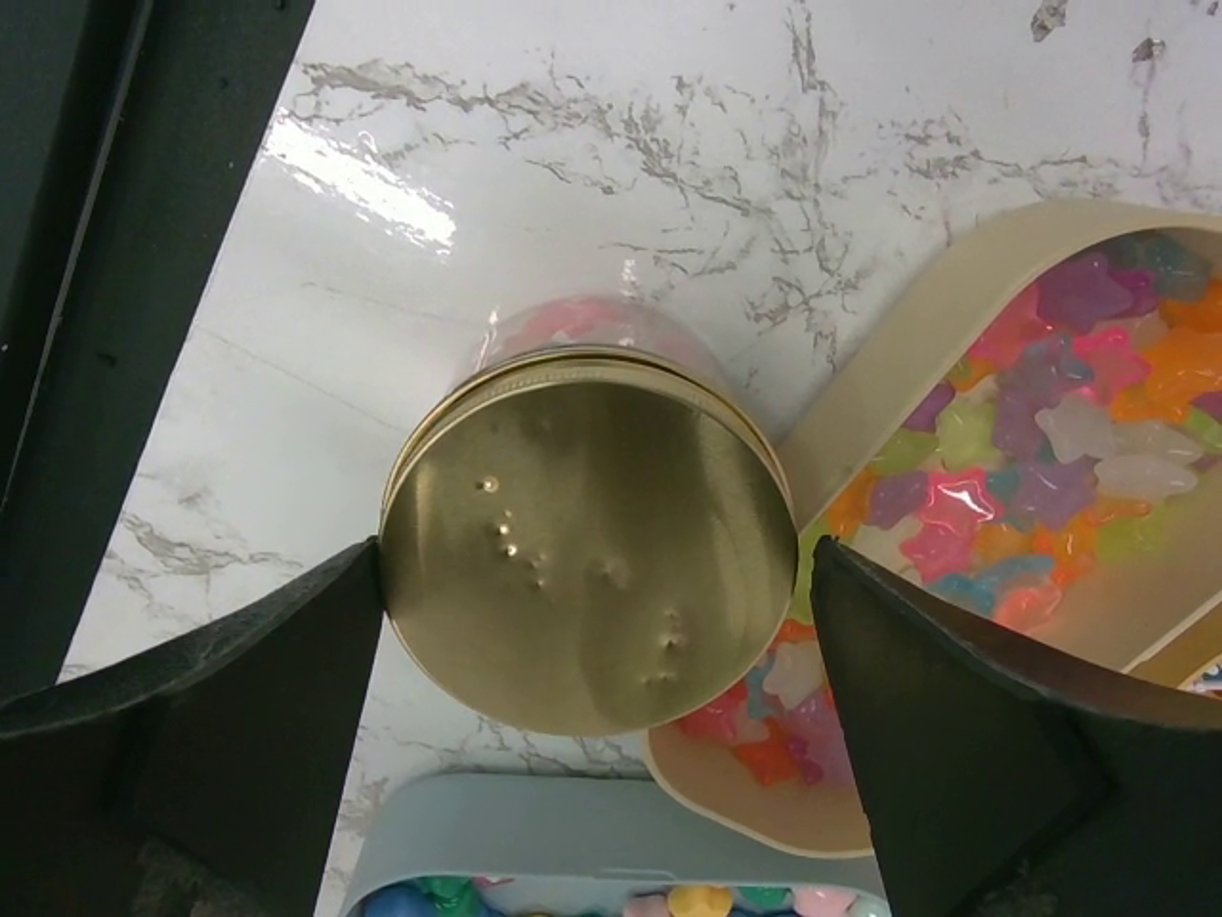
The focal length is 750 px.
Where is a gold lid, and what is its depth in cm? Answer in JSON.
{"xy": [589, 545], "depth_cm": 13.6}
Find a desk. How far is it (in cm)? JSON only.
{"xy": [632, 115], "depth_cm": 17.4}
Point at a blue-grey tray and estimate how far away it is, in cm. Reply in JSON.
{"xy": [476, 812], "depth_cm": 24.6}
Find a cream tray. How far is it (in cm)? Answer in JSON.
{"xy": [841, 459], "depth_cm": 16.9}
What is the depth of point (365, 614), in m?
0.137
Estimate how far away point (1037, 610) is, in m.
0.213
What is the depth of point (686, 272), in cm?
19.0
